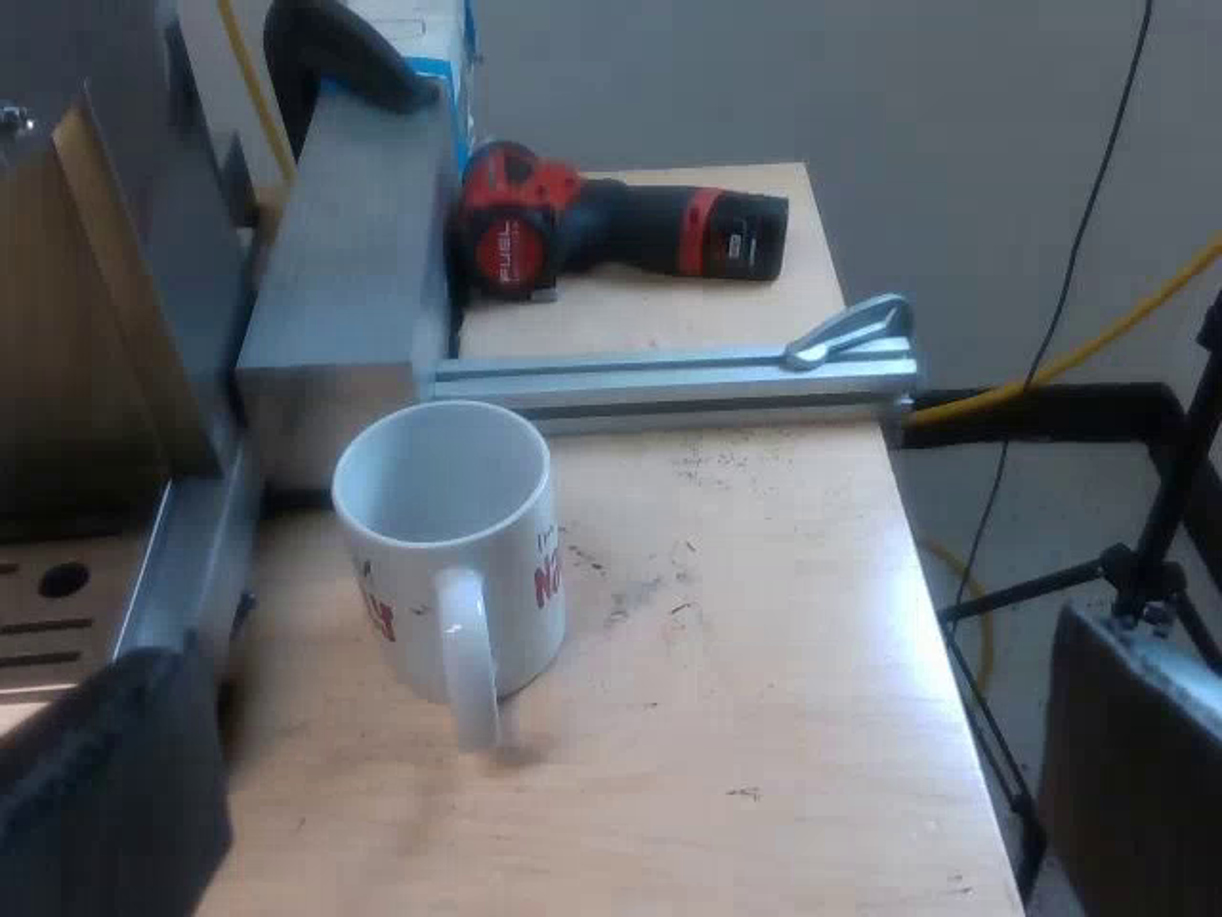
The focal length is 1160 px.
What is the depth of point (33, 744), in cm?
8.1
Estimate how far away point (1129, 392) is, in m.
1.662
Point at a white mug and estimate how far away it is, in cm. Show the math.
Position in the image: (443, 488)
Endpoints: (420, 406), (505, 694)
Apparent span = √((505 - 420)² + (694 - 406)²) = 300 px
Actual span ≈ 11.9 cm
Depth = focal length · actual span / apparent span = 1160 · 11.9 / 300 = 46.0 cm
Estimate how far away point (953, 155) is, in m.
1.343
